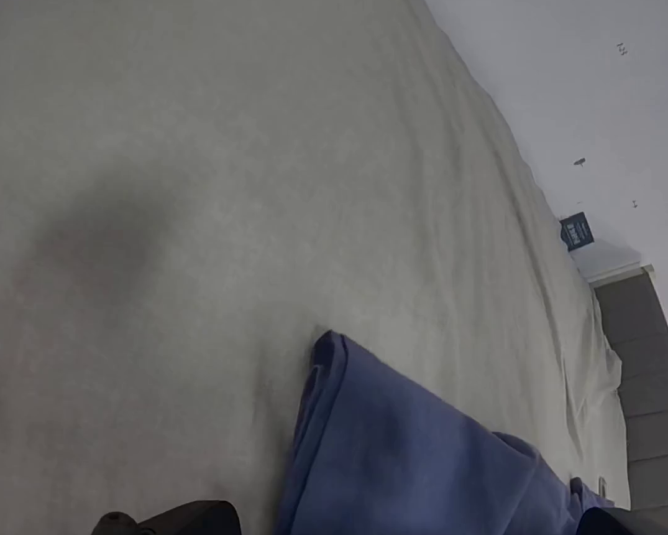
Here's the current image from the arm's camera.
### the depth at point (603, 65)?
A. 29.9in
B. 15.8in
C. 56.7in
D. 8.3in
A. 29.9in

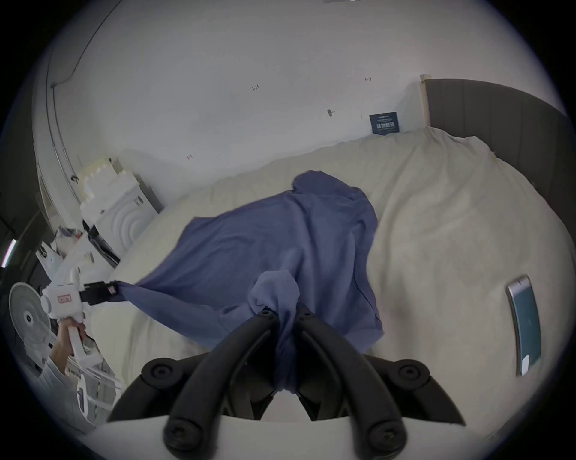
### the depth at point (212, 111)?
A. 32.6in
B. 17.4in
A. 32.6in

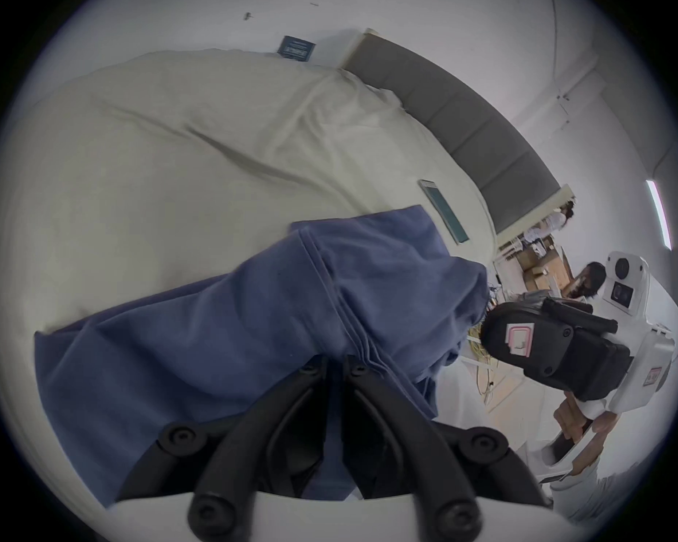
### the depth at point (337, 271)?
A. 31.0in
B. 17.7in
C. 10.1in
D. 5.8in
D. 5.8in

